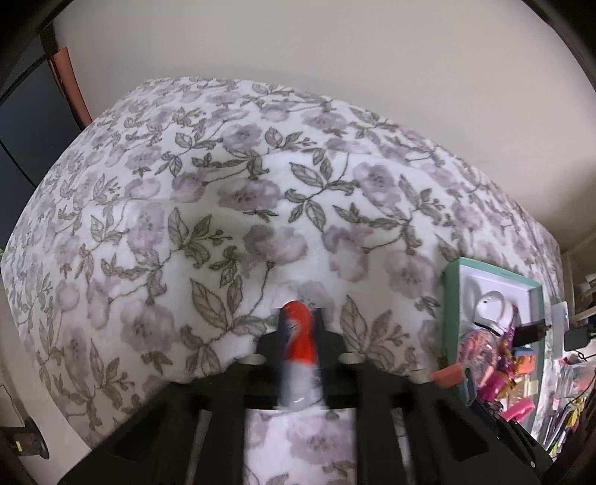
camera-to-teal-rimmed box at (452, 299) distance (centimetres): 20.9
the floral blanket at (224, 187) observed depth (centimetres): 26.6
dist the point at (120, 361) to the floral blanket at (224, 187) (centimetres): 24.2
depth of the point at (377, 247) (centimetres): 24.7
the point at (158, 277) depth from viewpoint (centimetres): 21.5
